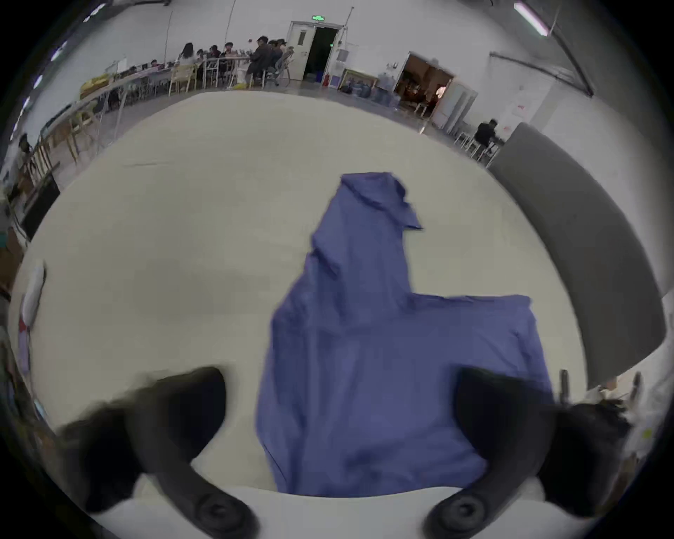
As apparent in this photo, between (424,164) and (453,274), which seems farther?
(424,164)

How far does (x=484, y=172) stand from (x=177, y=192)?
1.638m

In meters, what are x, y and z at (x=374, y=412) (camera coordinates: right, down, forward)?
(0.038, 0.148, 0.172)

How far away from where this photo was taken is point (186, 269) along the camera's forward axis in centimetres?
20.7

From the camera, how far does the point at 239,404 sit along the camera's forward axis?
15.1 centimetres

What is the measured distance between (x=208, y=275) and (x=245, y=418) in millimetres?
167

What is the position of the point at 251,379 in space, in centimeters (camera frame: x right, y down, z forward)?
(-8.5, 10.9, 16.9)

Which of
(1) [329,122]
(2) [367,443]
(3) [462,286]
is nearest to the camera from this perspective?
(2) [367,443]

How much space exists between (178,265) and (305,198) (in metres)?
0.230

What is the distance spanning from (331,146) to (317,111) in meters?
0.416

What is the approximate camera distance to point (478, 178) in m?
0.846

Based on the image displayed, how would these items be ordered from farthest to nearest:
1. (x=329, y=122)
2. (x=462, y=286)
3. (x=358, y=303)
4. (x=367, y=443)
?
(x=329, y=122), (x=462, y=286), (x=358, y=303), (x=367, y=443)

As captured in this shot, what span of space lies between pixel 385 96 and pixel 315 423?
6.342 meters

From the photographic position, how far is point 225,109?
1.759ft

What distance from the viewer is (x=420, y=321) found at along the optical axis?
25.3cm

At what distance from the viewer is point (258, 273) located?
235 mm

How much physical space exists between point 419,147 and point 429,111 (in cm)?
679.8

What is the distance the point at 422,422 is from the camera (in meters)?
0.173

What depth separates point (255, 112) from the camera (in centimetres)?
54.9

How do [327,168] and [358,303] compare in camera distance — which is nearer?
[358,303]

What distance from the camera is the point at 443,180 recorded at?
0.594 metres

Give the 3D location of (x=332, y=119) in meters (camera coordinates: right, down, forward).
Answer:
(-0.021, -0.617, 0.664)

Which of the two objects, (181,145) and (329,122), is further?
(329,122)
